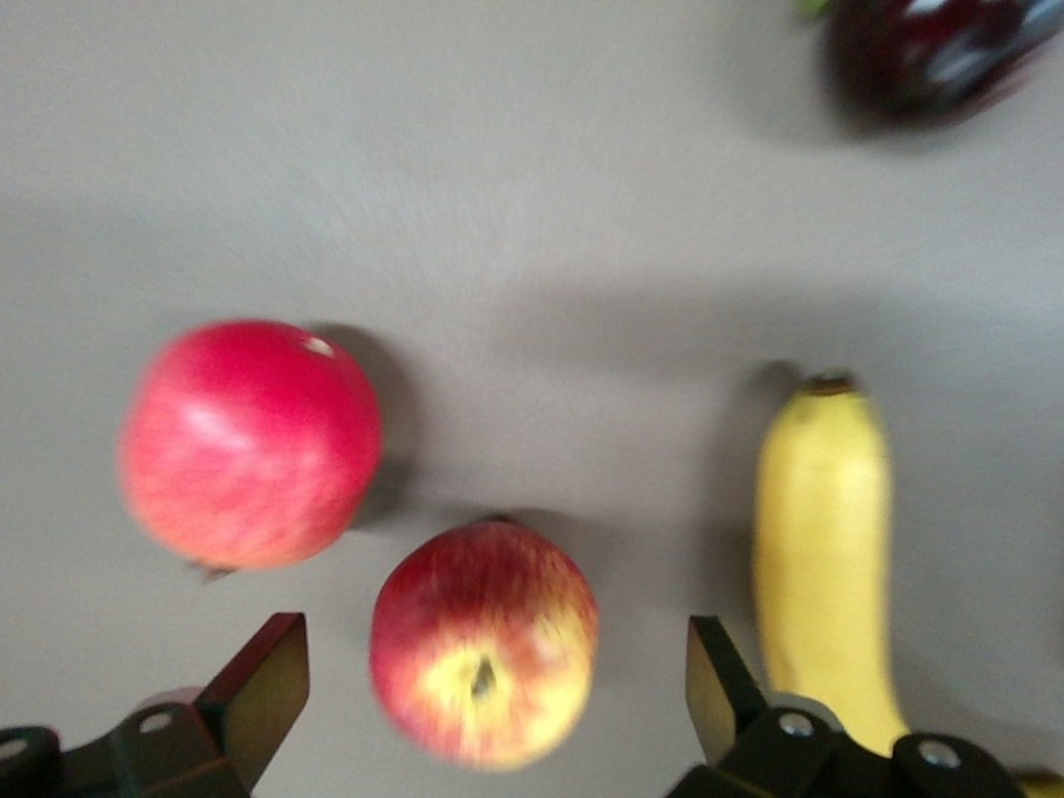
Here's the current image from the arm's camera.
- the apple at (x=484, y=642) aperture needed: 0.067m.
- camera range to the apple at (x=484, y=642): 0.181m.
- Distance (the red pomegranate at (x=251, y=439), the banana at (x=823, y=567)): 0.171m.
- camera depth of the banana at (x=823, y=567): 0.196m.
